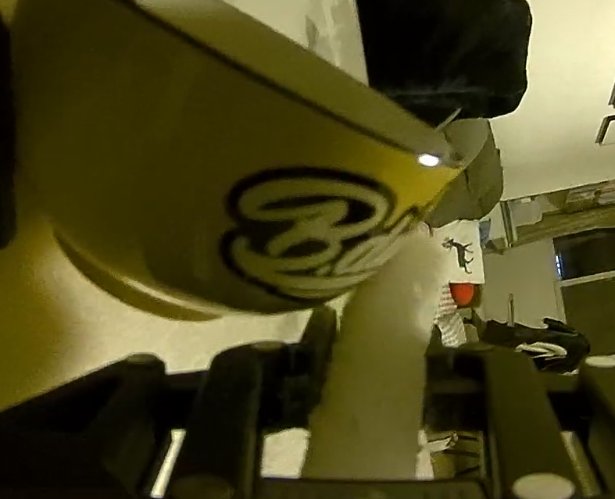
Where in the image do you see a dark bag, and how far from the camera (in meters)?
(436, 32), 1.105 meters

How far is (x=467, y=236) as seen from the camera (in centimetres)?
382.4

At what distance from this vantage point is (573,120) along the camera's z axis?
3020 millimetres

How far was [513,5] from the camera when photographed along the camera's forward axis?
1.128 m

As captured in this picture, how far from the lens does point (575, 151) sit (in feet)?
12.359

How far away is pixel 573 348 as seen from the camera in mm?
4368

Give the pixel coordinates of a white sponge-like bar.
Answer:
[380, 345]

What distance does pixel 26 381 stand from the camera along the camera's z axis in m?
0.162

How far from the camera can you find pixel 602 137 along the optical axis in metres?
3.471

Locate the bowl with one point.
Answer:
(171, 157)
